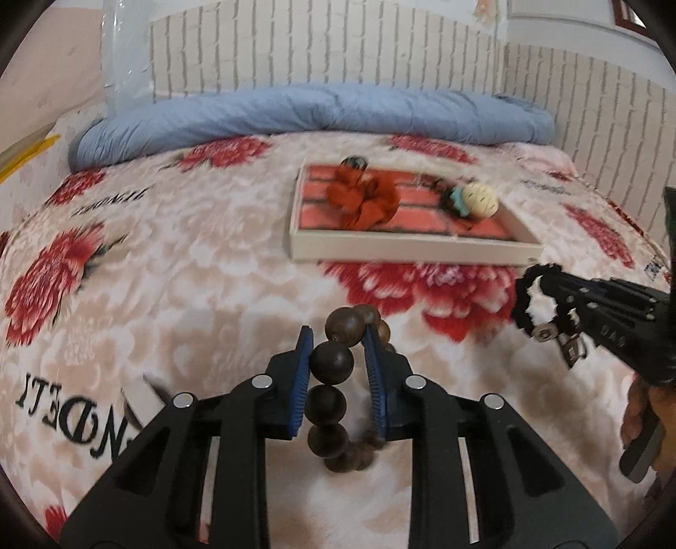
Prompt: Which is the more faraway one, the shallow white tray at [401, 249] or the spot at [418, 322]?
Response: the shallow white tray at [401, 249]

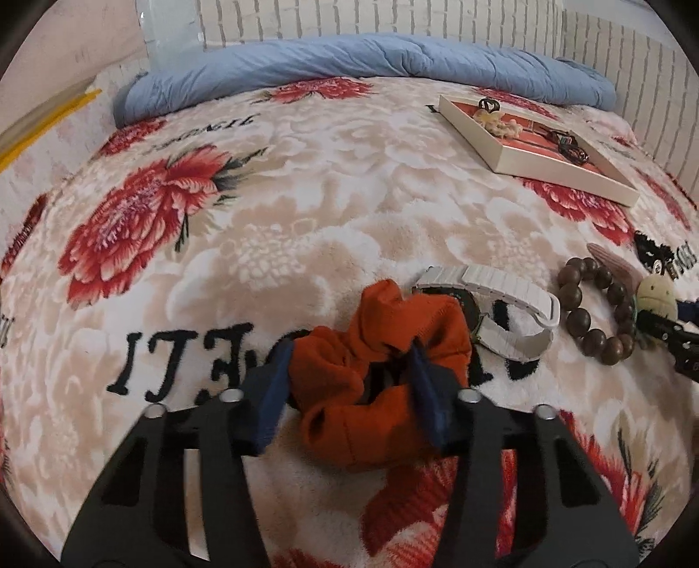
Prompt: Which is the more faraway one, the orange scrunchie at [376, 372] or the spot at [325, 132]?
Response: the spot at [325, 132]

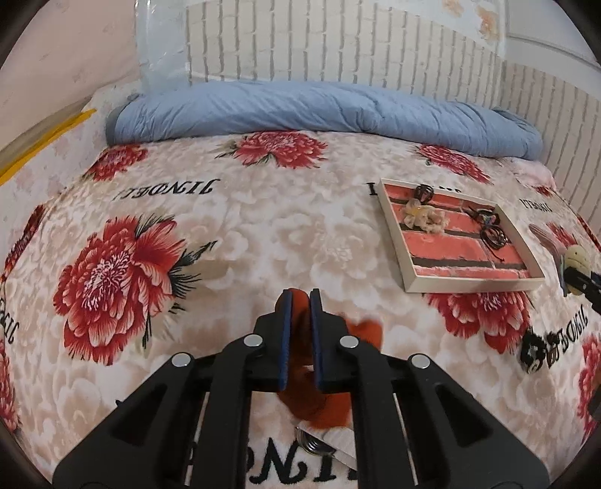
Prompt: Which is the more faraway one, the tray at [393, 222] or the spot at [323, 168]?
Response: the spot at [323, 168]

